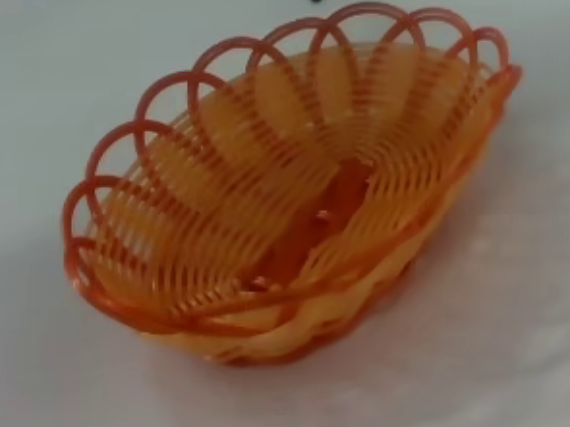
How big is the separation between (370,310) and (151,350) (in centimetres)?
6.7

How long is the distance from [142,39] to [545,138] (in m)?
0.210

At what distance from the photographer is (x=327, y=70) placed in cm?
40.7

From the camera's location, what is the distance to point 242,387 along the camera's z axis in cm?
33.8

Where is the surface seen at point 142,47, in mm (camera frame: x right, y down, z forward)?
(-66, -76, 533)

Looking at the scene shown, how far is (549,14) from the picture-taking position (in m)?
0.492

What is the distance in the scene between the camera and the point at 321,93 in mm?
406

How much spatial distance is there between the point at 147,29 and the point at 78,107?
0.071m

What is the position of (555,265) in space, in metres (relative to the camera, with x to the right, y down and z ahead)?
(0.082, 0.016, 0.357)

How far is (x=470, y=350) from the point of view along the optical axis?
0.333 metres

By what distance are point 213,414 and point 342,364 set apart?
3.9cm

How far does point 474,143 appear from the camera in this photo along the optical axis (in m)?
0.367

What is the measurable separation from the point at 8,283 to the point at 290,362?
112 millimetres

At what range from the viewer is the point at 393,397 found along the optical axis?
1.062ft

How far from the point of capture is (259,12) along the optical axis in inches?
21.38

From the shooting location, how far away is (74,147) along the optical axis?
46.7 cm

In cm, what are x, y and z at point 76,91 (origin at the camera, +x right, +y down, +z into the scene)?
(-9.1, -5.3, 50.6)
